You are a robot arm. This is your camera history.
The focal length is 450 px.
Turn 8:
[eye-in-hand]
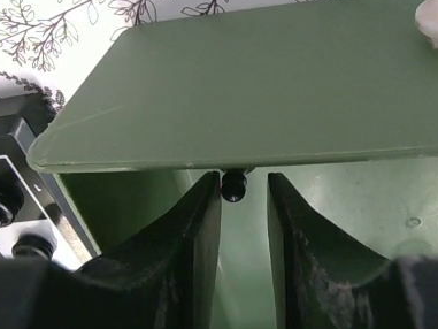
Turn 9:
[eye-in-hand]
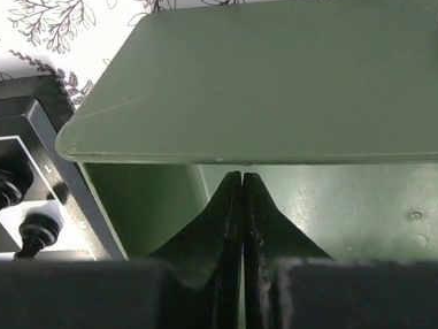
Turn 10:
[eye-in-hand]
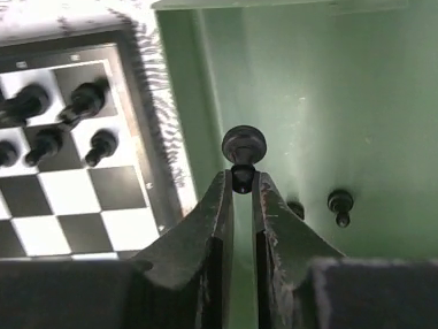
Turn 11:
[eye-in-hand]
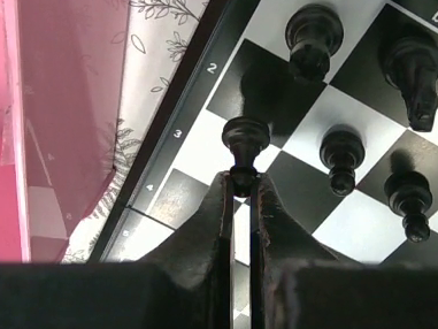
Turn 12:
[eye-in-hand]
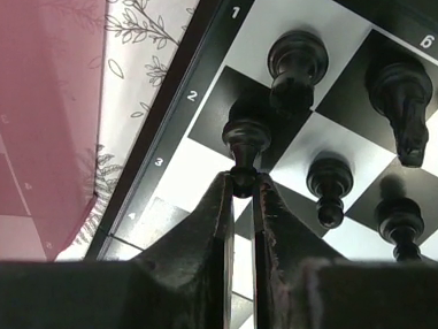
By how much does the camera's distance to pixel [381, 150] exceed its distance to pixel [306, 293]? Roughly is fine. ~0.10 m
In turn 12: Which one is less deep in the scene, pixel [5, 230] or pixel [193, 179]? Pixel [5, 230]
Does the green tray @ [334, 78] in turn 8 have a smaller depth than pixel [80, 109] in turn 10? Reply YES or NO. YES
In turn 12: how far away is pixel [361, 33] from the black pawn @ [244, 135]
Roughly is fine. ~0.05 m
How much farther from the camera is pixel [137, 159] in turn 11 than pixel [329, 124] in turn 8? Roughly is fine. 0.10 m
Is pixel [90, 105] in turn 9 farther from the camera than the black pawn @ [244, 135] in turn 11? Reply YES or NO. NO
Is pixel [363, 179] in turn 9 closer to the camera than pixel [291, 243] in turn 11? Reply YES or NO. NO
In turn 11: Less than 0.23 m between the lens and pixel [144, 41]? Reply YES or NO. YES
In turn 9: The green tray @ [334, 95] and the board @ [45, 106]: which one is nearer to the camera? The green tray
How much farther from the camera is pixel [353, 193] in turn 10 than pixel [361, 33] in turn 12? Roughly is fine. 0.15 m
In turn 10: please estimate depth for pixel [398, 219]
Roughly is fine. ~0.28 m
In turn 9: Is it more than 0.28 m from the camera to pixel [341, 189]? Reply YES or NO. NO
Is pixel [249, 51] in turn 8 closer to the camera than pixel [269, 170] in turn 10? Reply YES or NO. YES
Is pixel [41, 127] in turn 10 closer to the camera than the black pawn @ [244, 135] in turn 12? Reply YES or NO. NO
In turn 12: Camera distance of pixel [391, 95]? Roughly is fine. ~0.12 m
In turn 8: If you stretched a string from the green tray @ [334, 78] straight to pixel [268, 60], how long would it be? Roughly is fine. ~0.02 m
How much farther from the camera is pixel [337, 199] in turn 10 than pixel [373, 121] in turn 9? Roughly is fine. 0.19 m
